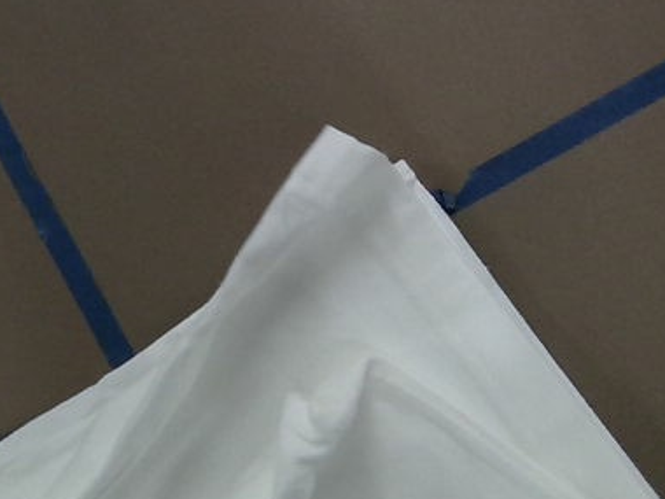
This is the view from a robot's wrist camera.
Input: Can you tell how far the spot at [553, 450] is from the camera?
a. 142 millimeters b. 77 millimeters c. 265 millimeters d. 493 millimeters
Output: c
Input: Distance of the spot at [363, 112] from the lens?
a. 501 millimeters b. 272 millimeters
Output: b
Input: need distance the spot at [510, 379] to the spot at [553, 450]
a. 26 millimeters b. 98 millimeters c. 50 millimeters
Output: a
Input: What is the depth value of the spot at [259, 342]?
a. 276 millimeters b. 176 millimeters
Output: a
